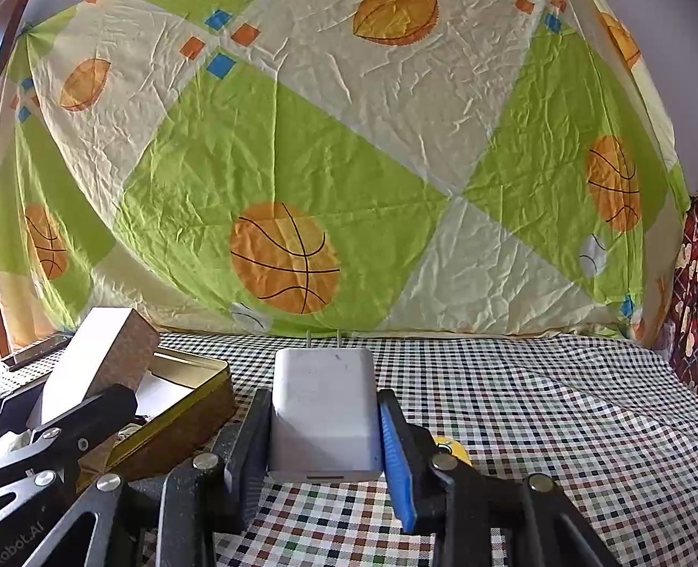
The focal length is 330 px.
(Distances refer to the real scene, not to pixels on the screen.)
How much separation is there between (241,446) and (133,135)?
0.536 meters

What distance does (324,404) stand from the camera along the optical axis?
10.2cm

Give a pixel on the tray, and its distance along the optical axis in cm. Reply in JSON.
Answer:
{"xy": [194, 400], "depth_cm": 24.1}

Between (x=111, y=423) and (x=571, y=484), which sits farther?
(x=571, y=484)

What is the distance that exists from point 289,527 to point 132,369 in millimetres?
140

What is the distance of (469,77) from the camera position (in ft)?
1.272

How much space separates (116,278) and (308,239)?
1.176 feet

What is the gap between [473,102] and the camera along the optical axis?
0.395 m

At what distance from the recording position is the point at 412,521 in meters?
0.060

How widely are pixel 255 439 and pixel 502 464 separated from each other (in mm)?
223

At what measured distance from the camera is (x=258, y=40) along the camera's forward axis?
383 millimetres

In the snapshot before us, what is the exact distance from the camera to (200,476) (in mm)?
63

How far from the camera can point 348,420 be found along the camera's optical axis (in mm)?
99

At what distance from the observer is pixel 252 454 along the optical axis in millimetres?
78

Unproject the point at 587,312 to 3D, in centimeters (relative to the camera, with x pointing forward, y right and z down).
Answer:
(43.3, 38.9, 3.6)

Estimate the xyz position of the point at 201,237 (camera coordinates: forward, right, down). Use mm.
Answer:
(444, -211, -70)

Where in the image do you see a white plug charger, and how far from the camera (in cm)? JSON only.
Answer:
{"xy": [325, 416], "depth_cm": 9.9}

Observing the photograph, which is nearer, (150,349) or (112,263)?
(150,349)

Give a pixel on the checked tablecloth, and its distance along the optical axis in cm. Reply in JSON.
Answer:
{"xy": [534, 427], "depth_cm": 25.7}

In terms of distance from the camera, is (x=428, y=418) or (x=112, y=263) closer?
(x=428, y=418)
